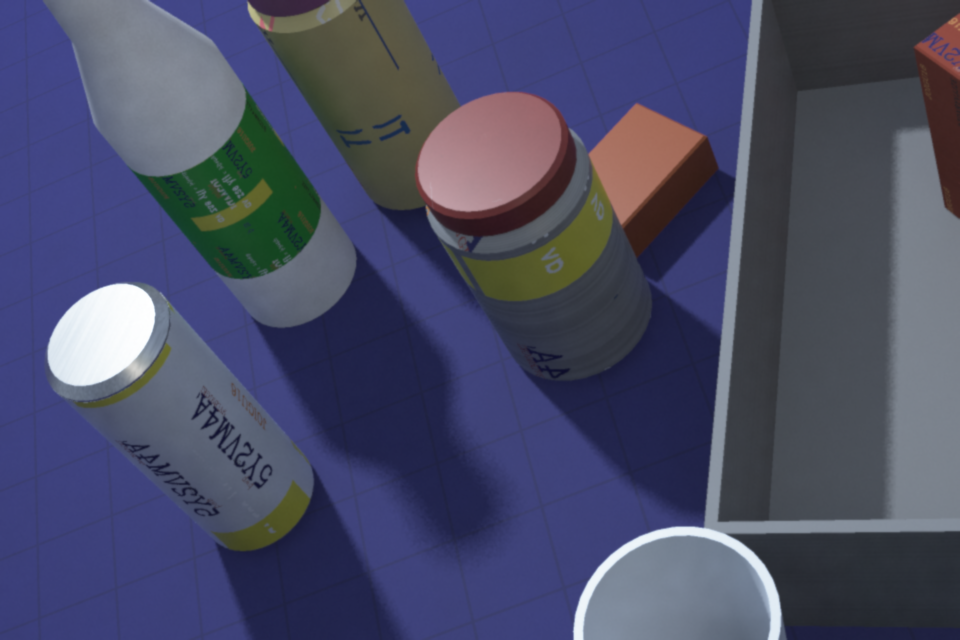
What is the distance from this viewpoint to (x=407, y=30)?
2.230 ft

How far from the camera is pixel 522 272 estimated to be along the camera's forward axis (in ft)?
1.942

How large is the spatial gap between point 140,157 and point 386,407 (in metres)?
0.151

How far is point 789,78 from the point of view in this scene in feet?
2.247

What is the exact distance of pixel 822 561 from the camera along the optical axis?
1.692 ft

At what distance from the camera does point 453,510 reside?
0.643m

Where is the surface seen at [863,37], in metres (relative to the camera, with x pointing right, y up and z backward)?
(0.164, 0.121, -0.667)

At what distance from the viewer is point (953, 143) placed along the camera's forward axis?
0.589 meters

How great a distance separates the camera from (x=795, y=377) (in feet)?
2.028

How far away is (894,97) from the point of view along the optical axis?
680mm

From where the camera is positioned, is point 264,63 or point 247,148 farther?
point 264,63

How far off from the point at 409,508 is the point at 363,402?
63 mm

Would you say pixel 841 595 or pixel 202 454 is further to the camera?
pixel 202 454

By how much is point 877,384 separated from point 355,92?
9.97 inches

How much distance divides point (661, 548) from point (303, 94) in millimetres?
289

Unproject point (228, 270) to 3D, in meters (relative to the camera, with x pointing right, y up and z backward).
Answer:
(-0.113, 0.022, -0.702)
